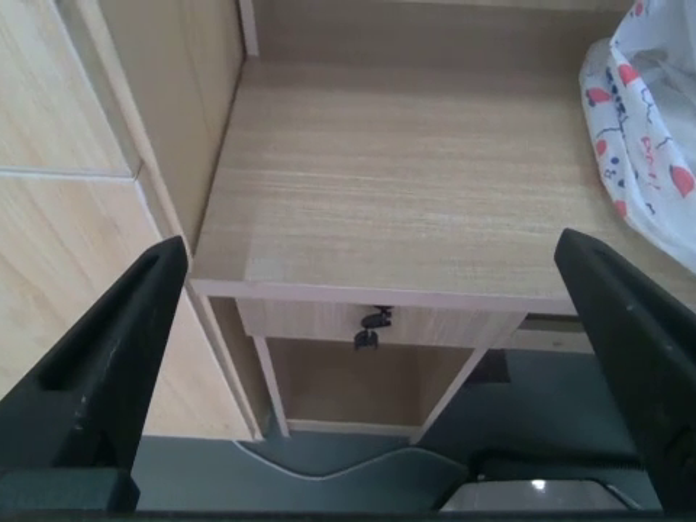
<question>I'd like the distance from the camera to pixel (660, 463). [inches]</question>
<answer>Around 3.6 inches.</answer>
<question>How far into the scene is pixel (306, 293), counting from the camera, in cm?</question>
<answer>Its depth is about 40.0 centimetres.</answer>
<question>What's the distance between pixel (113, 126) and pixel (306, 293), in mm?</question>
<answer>Straight line: 195 millimetres.</answer>
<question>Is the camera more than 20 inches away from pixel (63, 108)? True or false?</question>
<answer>false</answer>
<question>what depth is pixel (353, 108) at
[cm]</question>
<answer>51.9 centimetres from the camera.</answer>
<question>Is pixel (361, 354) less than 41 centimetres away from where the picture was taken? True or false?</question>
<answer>false</answer>
